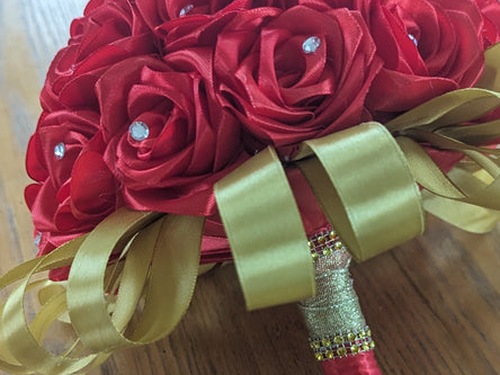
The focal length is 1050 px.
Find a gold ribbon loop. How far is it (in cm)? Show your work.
Position in the image: (265, 232)
Opposite edges: (248, 160), (282, 302)
Span in the image = √((282 − 248)² + (302 − 160)²) = 146 px
True span ≈ 5.4 cm
Depth = focal length × true span / span in the image = 1050 × 5.4 / 146 = 38.8 cm
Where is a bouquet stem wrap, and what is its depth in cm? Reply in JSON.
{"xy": [349, 360], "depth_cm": 46.3}
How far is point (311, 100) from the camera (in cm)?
41.7
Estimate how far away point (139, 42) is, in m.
0.434
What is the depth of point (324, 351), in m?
0.467
